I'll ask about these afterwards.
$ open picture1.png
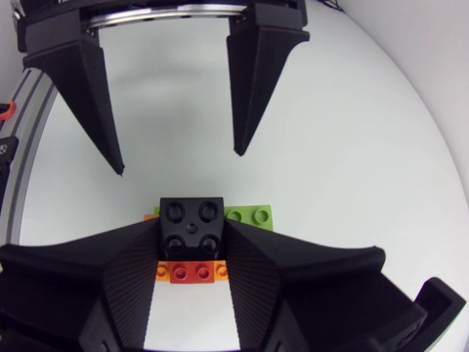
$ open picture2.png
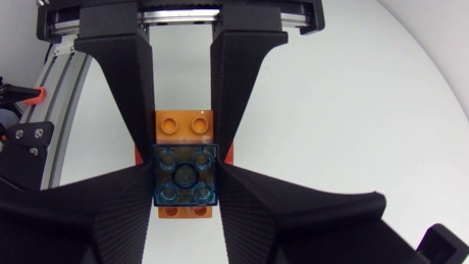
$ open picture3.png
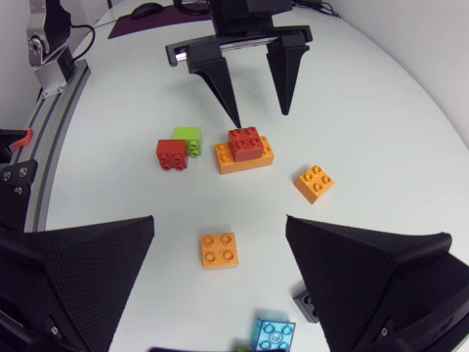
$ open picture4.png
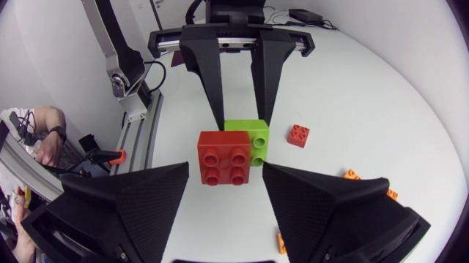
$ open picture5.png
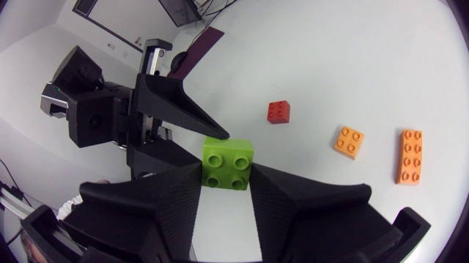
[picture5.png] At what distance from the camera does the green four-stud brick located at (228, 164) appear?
10.2 cm.
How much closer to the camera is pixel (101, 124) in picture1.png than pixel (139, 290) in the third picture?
9.1 cm.
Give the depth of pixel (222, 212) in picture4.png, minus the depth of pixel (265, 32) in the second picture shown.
12.8 cm.
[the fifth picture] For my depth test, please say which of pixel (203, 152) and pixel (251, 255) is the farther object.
Pixel (251, 255).
